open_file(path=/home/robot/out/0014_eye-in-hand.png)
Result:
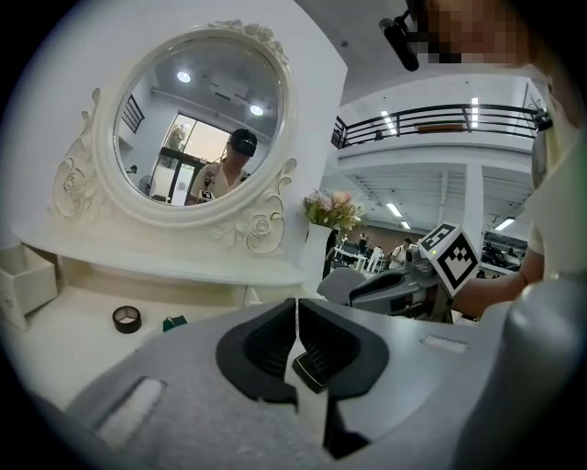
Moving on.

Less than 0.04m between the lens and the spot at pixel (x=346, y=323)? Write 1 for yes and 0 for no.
0
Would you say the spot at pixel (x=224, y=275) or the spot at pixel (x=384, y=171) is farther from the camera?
spot at pixel (x=384, y=171)
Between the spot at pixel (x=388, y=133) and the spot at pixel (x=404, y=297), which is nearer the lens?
spot at pixel (x=404, y=297)
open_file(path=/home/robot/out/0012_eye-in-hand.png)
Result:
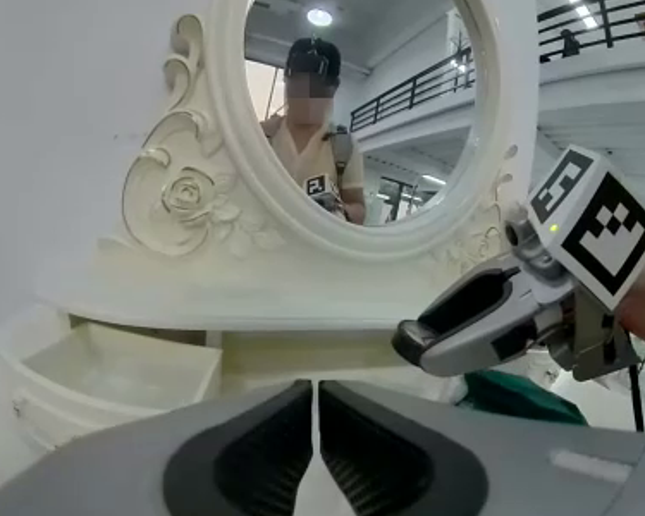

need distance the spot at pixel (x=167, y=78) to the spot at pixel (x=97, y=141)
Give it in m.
0.13
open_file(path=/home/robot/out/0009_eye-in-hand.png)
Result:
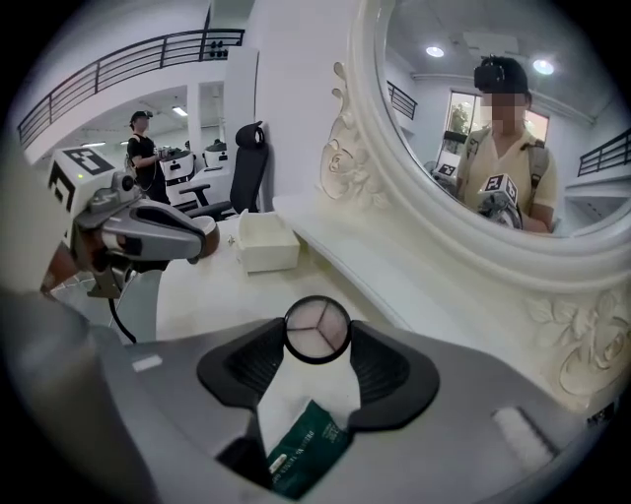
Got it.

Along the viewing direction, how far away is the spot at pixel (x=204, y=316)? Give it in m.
0.19
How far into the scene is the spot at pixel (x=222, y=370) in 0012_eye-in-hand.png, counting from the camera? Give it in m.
0.27
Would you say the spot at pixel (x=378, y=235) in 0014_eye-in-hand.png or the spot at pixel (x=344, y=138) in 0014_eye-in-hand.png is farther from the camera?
spot at pixel (x=378, y=235) in 0014_eye-in-hand.png
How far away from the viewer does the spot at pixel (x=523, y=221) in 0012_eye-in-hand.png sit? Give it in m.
0.17
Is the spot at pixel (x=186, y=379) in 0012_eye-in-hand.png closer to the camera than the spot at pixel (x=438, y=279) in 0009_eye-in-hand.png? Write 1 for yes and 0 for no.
0
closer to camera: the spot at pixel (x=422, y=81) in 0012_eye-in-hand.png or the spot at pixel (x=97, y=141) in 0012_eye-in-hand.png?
spot at pixel (x=97, y=141) in 0012_eye-in-hand.png
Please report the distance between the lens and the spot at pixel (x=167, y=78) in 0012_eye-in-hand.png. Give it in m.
0.28
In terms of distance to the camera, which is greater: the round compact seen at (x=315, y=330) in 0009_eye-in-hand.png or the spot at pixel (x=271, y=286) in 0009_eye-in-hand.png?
spot at pixel (x=271, y=286) in 0009_eye-in-hand.png
